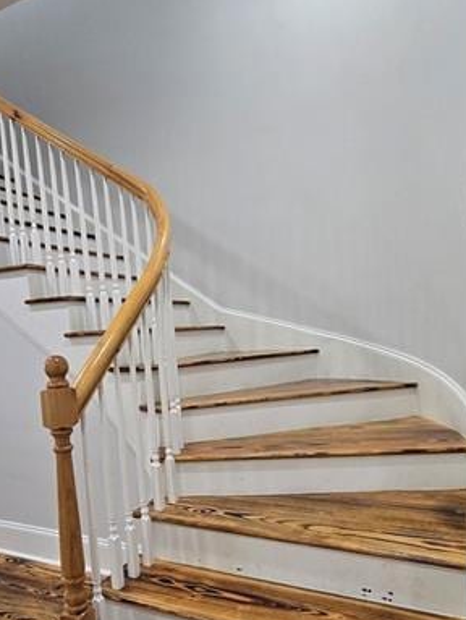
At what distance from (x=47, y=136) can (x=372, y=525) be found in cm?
228

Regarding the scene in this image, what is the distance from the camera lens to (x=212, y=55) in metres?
3.31

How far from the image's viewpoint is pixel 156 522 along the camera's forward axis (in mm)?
1817

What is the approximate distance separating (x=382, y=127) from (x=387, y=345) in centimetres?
106

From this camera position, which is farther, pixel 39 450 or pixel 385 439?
pixel 39 450

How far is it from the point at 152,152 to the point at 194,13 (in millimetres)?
790

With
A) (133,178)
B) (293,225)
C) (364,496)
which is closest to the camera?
(364,496)

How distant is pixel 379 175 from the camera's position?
9.10 ft

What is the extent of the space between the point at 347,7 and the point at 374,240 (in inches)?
45.0

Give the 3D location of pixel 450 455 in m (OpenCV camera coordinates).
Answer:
(0.78, 0.53, 1.88)

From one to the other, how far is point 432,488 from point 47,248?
80.6 inches

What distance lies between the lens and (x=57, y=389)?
151 centimetres

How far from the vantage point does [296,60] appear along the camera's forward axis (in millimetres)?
3034

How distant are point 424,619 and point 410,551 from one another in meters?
0.18

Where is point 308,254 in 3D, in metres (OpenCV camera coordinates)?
(0.40, -0.27, 2.98)

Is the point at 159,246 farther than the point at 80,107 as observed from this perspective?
No

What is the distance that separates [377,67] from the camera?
2789 mm

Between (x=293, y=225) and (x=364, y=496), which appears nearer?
(x=364, y=496)

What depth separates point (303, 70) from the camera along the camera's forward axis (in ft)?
9.88

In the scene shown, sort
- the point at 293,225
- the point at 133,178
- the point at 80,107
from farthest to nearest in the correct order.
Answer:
1. the point at 80,107
2. the point at 293,225
3. the point at 133,178

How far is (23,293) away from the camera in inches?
103

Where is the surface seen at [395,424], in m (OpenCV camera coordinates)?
(0.71, 0.52, 2.33)

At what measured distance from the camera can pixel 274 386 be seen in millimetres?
2701
